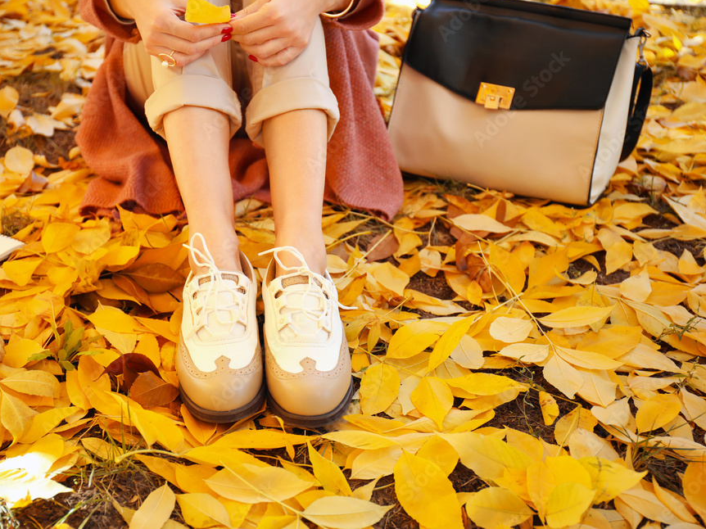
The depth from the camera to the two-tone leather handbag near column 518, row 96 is 103 centimeters.
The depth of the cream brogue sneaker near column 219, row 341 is 72 centimeters.
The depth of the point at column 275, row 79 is 83 centimeters.
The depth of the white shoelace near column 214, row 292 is 75 centimeters.
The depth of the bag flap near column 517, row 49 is 103 centimeters.
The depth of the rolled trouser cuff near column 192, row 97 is 80 centimeters.
